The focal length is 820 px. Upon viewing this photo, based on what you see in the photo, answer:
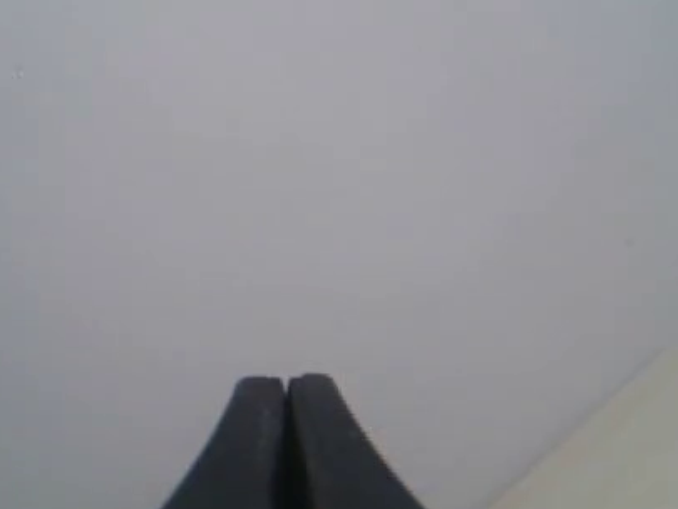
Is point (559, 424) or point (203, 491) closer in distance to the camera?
point (203, 491)

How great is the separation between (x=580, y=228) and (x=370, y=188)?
17.0 centimetres

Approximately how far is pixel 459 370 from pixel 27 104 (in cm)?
36.7

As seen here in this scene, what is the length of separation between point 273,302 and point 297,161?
9.9 cm

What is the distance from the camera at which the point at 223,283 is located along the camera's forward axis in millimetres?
548

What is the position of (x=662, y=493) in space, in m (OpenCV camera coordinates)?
(0.200, 0.148, 0.547)

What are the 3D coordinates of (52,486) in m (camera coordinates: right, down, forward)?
(-0.196, 0.158, 0.563)

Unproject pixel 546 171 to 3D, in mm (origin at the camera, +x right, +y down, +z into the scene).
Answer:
(150, -61, 612)

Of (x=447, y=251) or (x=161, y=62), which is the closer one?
(x=161, y=62)

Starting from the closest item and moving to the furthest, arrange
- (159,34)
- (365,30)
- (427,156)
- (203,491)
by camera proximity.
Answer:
(203,491)
(159,34)
(365,30)
(427,156)

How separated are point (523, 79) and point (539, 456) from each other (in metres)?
0.301

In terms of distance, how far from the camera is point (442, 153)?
58.7cm

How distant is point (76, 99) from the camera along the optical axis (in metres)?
0.483

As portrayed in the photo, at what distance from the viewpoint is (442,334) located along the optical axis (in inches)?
24.79

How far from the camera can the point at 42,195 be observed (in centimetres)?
49.6

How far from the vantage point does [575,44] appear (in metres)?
0.593

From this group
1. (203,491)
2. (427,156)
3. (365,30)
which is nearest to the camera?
(203,491)

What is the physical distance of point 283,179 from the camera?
0.544m

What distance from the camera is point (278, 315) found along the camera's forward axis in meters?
0.575

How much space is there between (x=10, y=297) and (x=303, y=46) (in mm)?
245

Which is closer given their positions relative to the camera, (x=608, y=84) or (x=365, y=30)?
(x=365, y=30)

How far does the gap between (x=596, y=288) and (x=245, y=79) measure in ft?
1.039

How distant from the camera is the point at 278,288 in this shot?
1.866 ft
